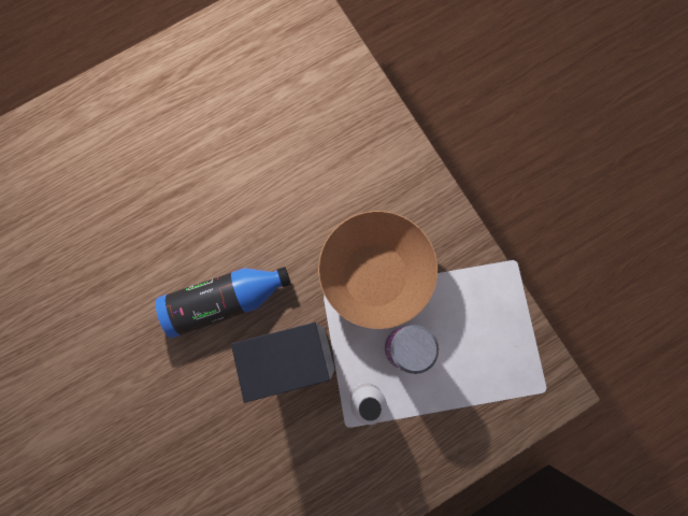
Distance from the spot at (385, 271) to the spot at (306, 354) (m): 0.301
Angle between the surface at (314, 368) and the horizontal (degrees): 0
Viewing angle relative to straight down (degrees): 10
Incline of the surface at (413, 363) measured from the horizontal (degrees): 0
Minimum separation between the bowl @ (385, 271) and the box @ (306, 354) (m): 0.030
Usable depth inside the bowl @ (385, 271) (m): 0.072
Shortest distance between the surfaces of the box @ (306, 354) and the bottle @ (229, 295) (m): 0.054
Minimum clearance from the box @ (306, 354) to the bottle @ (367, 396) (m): 0.042
